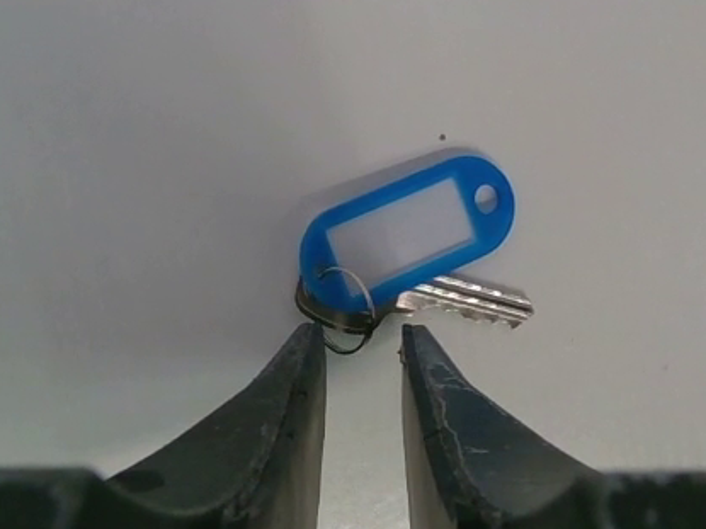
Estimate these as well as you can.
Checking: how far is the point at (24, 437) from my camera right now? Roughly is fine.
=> 14 centimetres
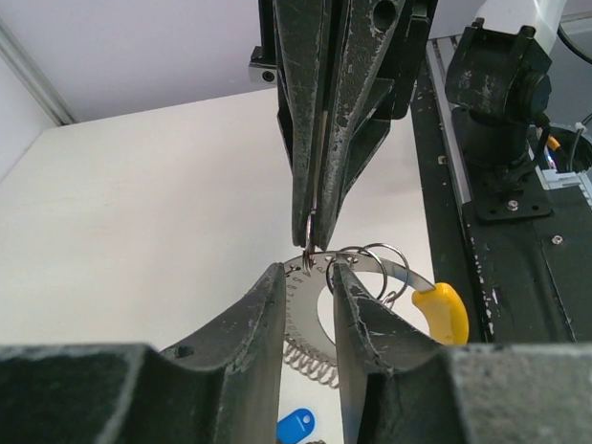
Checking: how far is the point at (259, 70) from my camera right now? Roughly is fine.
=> 20 centimetres
